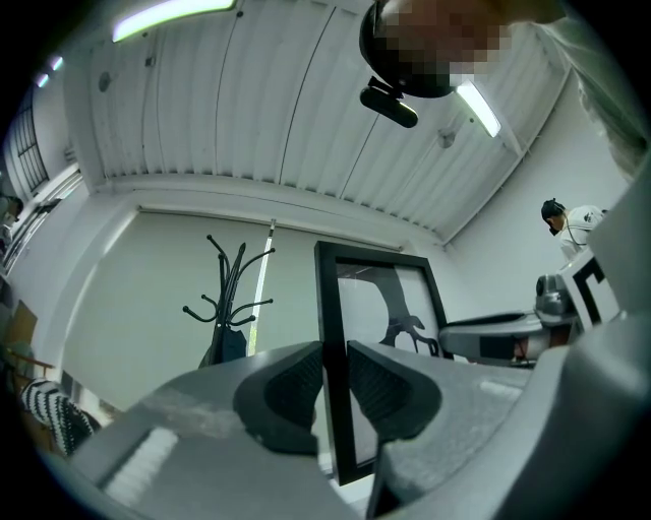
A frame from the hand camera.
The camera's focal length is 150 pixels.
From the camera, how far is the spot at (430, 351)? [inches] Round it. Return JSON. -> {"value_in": 5}
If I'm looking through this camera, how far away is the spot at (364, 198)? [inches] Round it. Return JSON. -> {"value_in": 70}
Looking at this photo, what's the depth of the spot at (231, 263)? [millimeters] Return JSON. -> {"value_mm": 1117}
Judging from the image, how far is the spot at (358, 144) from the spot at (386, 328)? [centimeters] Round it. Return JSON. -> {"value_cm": 170}
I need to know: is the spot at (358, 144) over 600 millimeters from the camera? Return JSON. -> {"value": true}
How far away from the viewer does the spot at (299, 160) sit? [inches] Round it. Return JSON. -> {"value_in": 53}
